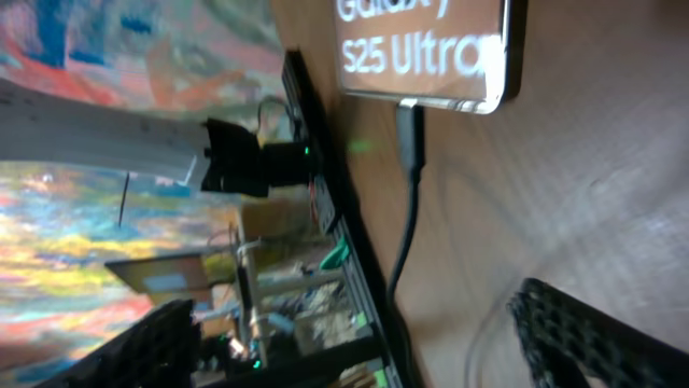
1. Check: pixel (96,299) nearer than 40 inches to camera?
No
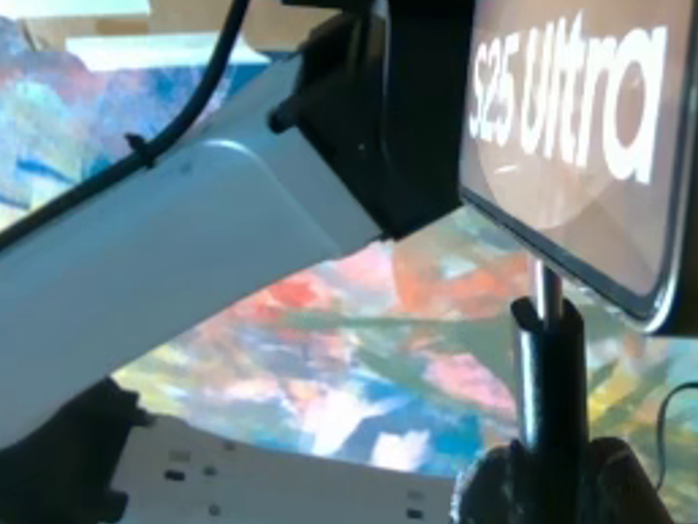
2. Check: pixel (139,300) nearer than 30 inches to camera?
Yes
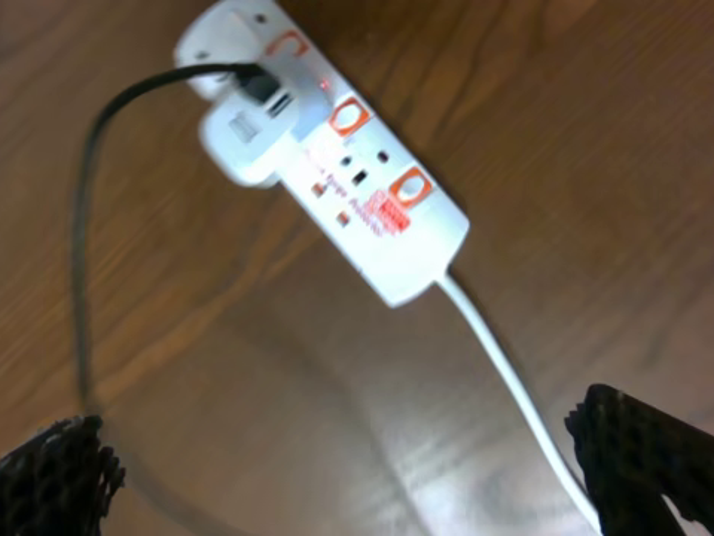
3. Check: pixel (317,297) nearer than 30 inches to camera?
Yes
